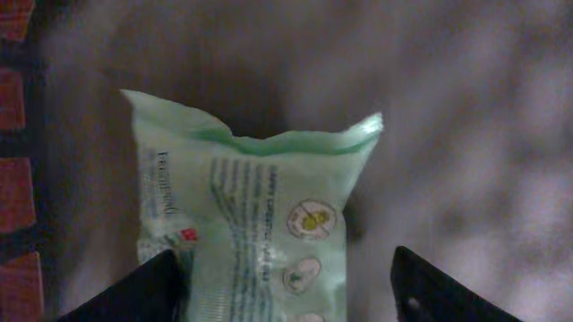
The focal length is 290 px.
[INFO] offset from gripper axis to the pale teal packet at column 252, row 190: 1.0 centimetres to the left and 2.2 centimetres up.
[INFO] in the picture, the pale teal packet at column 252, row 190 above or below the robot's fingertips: Above.
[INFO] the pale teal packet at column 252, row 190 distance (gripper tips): 2.6 centimetres.
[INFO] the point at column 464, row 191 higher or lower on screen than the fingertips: Higher.
